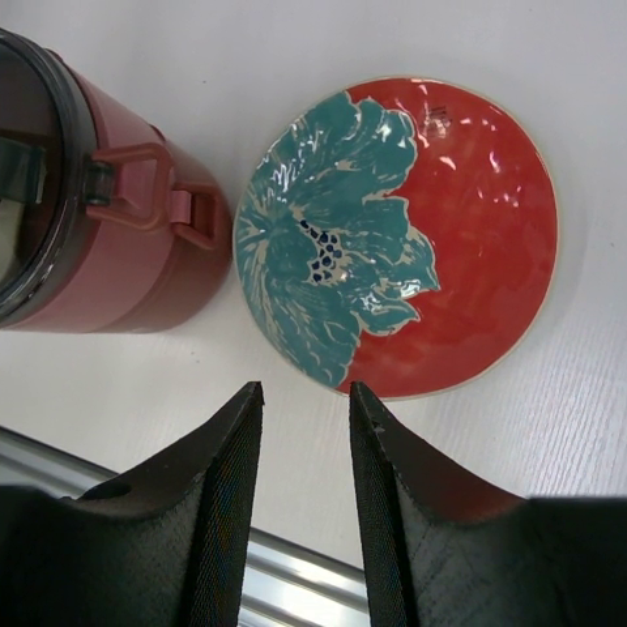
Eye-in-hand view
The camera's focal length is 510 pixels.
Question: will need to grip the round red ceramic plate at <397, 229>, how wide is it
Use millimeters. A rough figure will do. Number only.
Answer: 209

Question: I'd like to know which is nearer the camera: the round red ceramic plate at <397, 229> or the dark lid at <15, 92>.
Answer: dark lid

